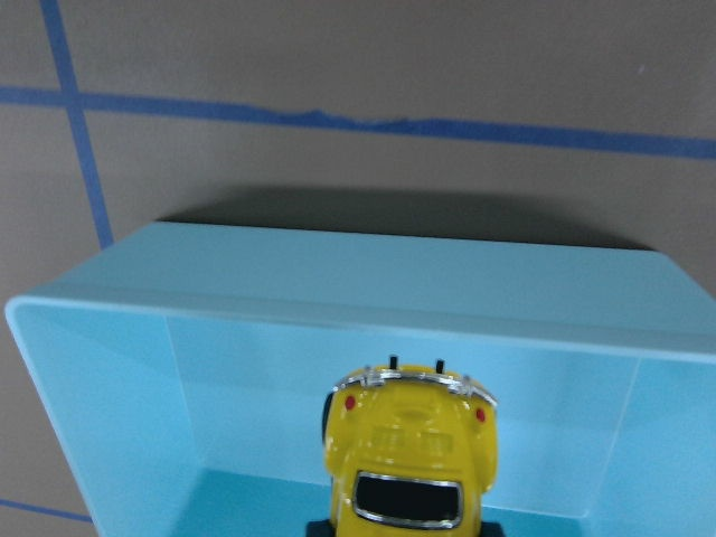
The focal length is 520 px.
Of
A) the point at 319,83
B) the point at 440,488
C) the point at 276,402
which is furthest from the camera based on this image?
the point at 276,402

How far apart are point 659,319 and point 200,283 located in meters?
0.190

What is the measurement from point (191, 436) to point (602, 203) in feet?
1.058

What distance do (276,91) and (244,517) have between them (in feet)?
0.961

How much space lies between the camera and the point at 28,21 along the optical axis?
273 mm

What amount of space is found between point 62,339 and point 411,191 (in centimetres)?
18.8

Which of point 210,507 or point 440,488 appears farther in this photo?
point 210,507

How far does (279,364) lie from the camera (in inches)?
13.62

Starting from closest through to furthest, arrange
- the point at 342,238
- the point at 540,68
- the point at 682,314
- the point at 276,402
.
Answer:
the point at 682,314, the point at 540,68, the point at 342,238, the point at 276,402

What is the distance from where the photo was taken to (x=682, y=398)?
0.269 meters

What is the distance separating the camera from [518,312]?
0.206 metres

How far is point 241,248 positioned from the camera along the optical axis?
267 millimetres

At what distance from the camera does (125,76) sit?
0.906 feet

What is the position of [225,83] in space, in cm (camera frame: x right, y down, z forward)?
(-6.9, -9.5, 26.8)

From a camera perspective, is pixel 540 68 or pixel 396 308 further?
pixel 540 68

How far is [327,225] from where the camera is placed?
295 millimetres

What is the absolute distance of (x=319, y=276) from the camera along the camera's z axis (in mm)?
235

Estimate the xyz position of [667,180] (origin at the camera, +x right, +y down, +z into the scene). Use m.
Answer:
(0.151, -0.042, 0.251)

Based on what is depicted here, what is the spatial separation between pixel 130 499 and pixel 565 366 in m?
0.276

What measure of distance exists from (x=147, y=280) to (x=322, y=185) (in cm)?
10.5

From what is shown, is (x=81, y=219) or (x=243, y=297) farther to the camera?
(x=81, y=219)

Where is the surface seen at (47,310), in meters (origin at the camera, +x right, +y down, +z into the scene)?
(-0.142, 0.020, 0.235)

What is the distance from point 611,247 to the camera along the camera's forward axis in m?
0.272
